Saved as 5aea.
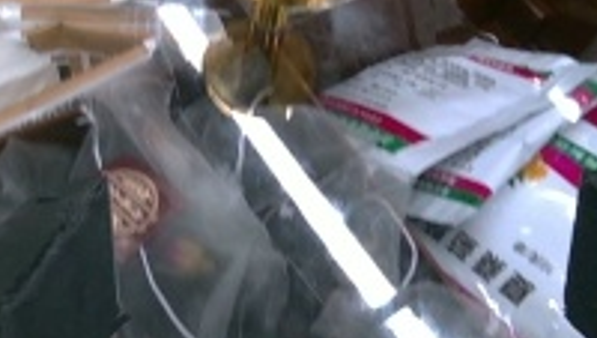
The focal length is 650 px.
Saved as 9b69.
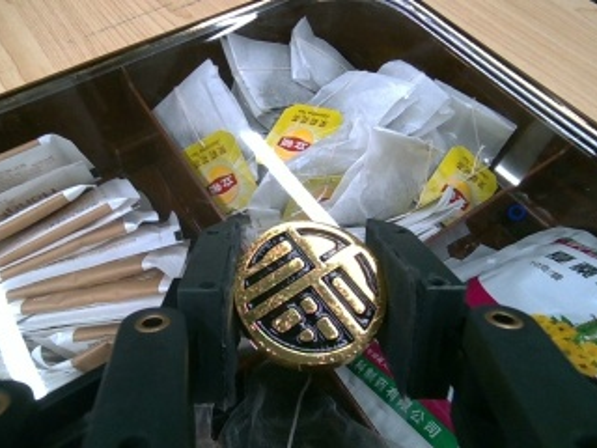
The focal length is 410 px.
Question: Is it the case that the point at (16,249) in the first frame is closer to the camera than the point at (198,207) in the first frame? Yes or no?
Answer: Yes.

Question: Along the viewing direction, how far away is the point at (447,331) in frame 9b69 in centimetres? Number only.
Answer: 7.4

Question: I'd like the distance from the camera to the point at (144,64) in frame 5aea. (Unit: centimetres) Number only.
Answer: 16.5

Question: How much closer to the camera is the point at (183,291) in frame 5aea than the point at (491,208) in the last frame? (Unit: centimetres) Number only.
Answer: 2.3

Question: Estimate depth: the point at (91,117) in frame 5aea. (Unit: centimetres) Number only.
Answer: 15.4

